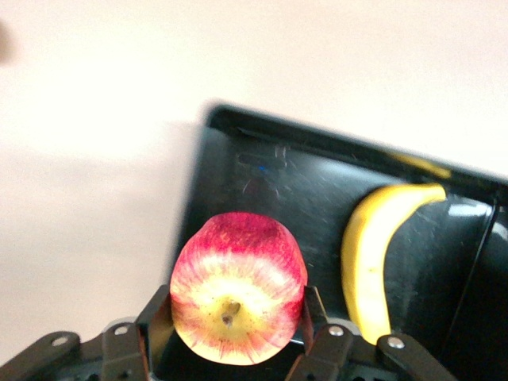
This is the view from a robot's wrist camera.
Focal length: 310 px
1. Loading items starting from the right side of the image, is the banana at (373,254) loaded before or after the apple at (238,286)?
Before
2. If the banana at (373,254) had been mistakenly moved to exactly where the apple at (238,286) is, which way would it need to go back in the image, left or right?
Right
